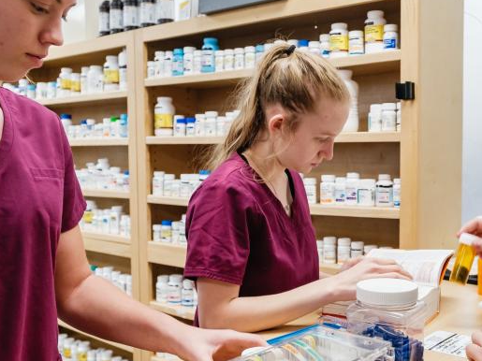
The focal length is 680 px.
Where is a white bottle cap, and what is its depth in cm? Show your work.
Pixel: (387, 292)
Opposite edges: (356, 291), (417, 293)
Apparent size = sqrt((417 - 356)^2 + (293 - 291)^2) = 61 px
Actual size ≈ 8.7 cm
Depth = focal length * actual size / apparent size = 680 * 8.7 / 61 = 97.0 cm
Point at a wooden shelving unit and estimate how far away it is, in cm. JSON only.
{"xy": [117, 155], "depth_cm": 299.2}
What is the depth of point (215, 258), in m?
1.181
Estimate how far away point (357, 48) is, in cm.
190.2
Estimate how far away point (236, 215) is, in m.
1.215
